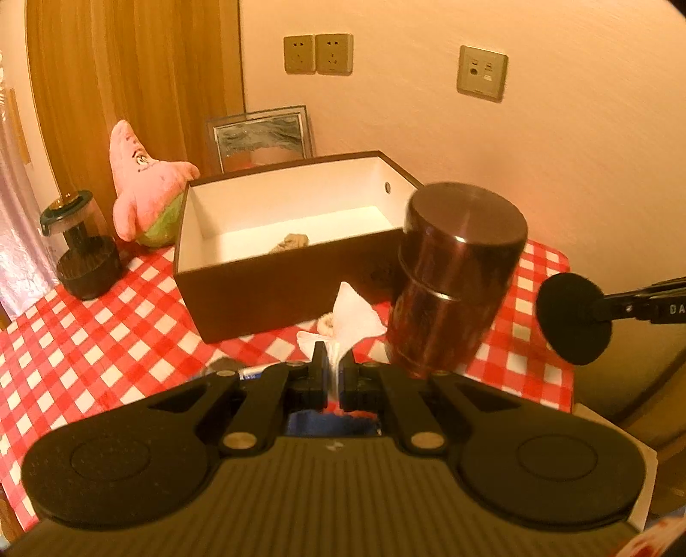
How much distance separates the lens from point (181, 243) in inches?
14.02

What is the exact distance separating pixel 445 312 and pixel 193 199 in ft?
1.406

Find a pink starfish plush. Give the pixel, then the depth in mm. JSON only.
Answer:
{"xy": [143, 193], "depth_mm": 452}

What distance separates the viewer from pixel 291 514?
0.131 ft

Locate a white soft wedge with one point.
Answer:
(352, 317)

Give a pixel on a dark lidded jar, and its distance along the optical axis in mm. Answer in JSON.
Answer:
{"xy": [81, 244], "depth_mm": 389}

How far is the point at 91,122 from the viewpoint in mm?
406

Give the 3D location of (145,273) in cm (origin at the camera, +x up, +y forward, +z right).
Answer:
(-0.4, 47.1, -31.5)

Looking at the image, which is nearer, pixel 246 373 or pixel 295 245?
pixel 246 373

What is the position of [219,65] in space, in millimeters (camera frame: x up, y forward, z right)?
(479, 600, -267)

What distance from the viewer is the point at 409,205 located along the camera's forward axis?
0.826 ft

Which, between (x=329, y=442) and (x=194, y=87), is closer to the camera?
(x=329, y=442)

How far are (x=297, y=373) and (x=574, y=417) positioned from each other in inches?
3.34

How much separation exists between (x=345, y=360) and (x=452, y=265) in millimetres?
139

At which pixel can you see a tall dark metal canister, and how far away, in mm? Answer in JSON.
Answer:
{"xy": [454, 279], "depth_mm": 234}

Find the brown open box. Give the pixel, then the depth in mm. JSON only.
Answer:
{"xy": [274, 274], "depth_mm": 334}

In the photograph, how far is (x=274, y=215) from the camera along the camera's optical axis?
56.3 centimetres

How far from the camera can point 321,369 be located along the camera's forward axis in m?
0.111

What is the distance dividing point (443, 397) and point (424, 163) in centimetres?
58.8

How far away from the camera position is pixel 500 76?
0.412 m

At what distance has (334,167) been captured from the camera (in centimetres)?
53.8

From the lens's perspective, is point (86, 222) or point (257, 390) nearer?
point (257, 390)
